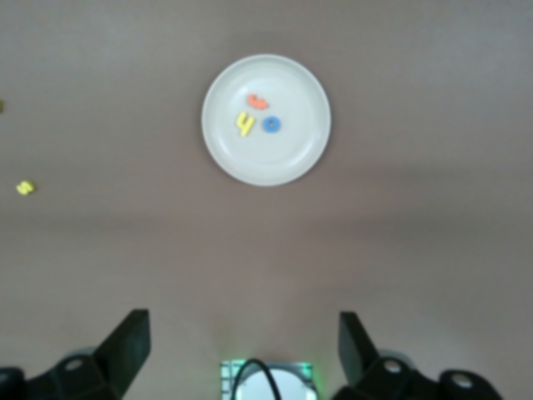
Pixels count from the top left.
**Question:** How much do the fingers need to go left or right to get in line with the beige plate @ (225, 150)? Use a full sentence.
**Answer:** The side-to-side move that centers the gripper on the beige plate @ (225, 150) is 2.2 inches to the left.

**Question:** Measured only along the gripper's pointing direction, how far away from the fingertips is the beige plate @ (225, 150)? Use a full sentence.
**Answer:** The forward offset of the beige plate @ (225, 150) from the gripper's fingertips along the tool axis is 14.8 inches.

